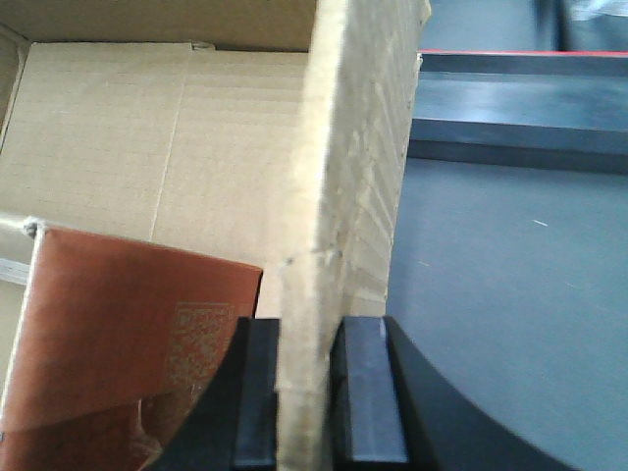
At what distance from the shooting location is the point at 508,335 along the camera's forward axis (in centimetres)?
59.0

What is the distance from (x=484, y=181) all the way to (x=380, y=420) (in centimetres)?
68.9

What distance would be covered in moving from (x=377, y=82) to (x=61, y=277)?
0.317ft

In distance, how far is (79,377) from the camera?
14.0 centimetres

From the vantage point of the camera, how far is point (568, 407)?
1.746 feet

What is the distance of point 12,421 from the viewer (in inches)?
4.89

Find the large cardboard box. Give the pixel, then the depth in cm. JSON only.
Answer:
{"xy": [147, 138], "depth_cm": 32.5}

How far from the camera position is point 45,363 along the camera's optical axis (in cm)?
13.0

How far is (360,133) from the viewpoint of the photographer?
0.361 ft

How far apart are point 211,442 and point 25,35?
406 mm

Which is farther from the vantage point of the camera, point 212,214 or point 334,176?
point 212,214

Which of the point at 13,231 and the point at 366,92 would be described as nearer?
the point at 366,92

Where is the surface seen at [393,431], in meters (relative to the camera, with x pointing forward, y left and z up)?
(0.078, -0.013, -0.034)

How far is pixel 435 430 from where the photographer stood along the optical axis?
0.07 metres

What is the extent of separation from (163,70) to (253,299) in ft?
0.56

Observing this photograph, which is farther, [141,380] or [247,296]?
[247,296]

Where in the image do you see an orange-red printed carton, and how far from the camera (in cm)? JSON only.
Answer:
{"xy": [129, 324], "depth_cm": 15.6}

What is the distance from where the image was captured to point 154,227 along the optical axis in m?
0.31

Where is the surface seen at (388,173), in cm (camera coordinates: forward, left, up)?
(16.7, -2.5, 1.6)
